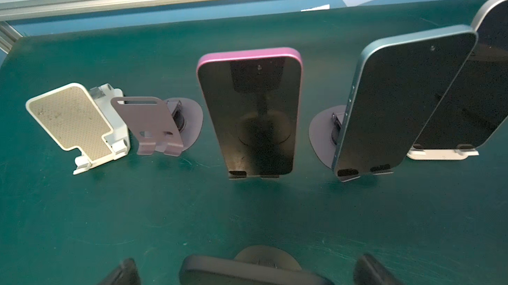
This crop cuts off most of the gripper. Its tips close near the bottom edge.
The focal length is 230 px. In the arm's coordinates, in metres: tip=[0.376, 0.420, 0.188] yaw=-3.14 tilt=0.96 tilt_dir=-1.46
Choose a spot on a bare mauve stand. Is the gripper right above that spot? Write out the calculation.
Bare mauve stand: pixel (155, 125)
Where the gripper would land: (241, 269)
Gap right in the image ≈ -0.114 m
Gap up in the image ≈ 0.136 m
Image right, in the arm's axes = (cos(yaw), sin(yaw)) = (cos(-3.14), sin(-3.14)) = (-1.000, -0.002)
Image up, in the arm's axes = (-sin(yaw), cos(yaw)) = (0.002, -1.000)
Move = gap right · image right + gap up · image up = -0.114 · (-1.000, -0.002) + 0.136 · (0.002, -1.000) = (0.114, -0.136) m
Goal = tip + move = (0.376, 0.420) + (0.114, -0.136) = (0.490, 0.284) m
Distance to move = √(0.114² + (-0.136)²) = 0.177 m
Lined up (within 0.02 m)? 0.177 ≥ 0.02, so no
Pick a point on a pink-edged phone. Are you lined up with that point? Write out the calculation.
Pink-edged phone: pixel (247, 120)
Where the gripper would land: (241, 269)
Gap right in the image ≈ -0.002 m
Gap up in the image ≈ 0.100 m
Image right, in the arm's axes = (cos(yaw), sin(yaw)) = (cos(-3.14), sin(-3.14)) = (-1.000, -0.002)
Image up, in the arm's axes = (-sin(yaw), cos(yaw)) = (0.002, -1.000)
Move = gap right · image right + gap up · image up = -0.002 · (-1.000, -0.002) + 0.100 · (0.002, -1.000) = (0.002, -0.100) m
Goal = tip + move = (0.376, 0.420) + (0.002, -0.100) = (0.378, 0.320) m
Distance to move = √(0.002² + (-0.100)²) = 0.100 m
Lined up (within 0.02 m)? 0.100 ≥ 0.02, so no
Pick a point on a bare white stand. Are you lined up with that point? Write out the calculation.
Bare white stand: pixel (76, 125)
Where the gripper would land: (241, 269)
Gap right in the image ≈ -0.213 m
Gap up in the image ≈ 0.142 m
Image right, in the arm's axes = (cos(yaw), sin(yaw)) = (cos(-3.14), sin(-3.14)) = (-1.000, -0.002)
Image up, in the arm's axes = (-sin(yaw), cos(yaw)) = (0.002, -1.000)
Move = gap right · image right + gap up · image up = -0.213 · (-1.000, -0.002) + 0.142 · (0.002, -1.000) = (0.213, -0.142) m
Goal = tip + move = (0.376, 0.420) + (0.213, -0.142) = (0.589, 0.278) m
Distance to move = √(0.213² + (-0.142)²) = 0.256 m
Lined up (within 0.02 m)? 0.256 ≥ 0.02, so no
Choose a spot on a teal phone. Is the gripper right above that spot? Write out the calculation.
Teal phone: pixel (401, 106)
Where the gripper would land: (241, 269)
Gap right in the image ≈ 0.117 m
Gap up in the image ≈ 0.104 m
Image right, in the arm's axes = (cos(yaw), sin(yaw)) = (cos(-3.14), sin(-3.14)) = (-1.000, -0.002)
Image up, in the arm's axes = (-sin(yaw), cos(yaw)) = (0.002, -1.000)
Move = gap right · image right + gap up · image up = 0.117 · (-1.000, -0.002) + 0.104 · (0.002, -1.000) = (-0.117, -0.104) m
Goal = tip + move = (0.376, 0.420) + (-0.117, -0.104) = (0.259, 0.316) m
Distance to move = √((-0.117)² + (-0.104)²) = 0.157 m
Lined up (within 0.02 m)? 0.157 ≥ 0.02, so no
